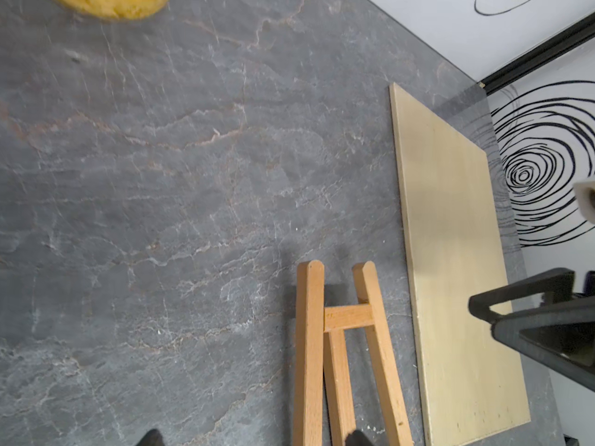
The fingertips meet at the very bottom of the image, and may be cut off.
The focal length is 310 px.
Operator: How far is the large pale plywood board at pixel <473, 393> from the end of the gripper fingers?
Robot: 443 millimeters away.
Operator: What distance separates the easel at pixel <322, 323> from the camera?
Robot: 247 millimeters, roughly.
Operator: My fingers vs the easel at pixel <322, 323>: how far apart, left to right?
Robot: Close to 52 millimeters to the right.
